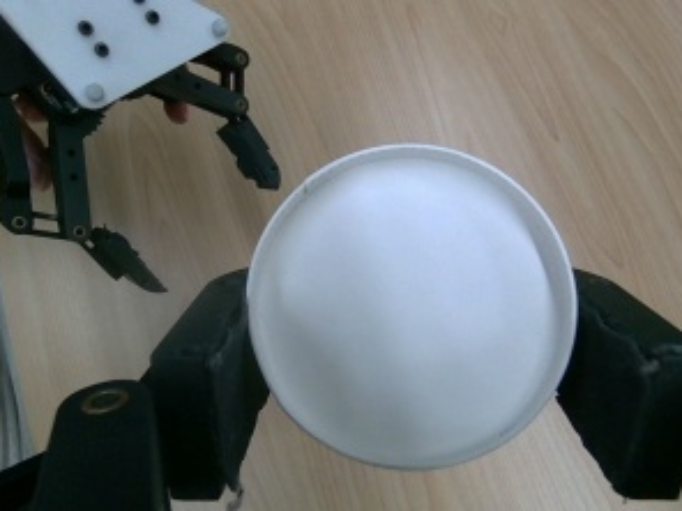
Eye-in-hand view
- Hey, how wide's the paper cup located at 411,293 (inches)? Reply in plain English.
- I'd estimate 2.1 inches.
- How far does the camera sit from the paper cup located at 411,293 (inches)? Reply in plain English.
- Its depth is about 3.3 inches.
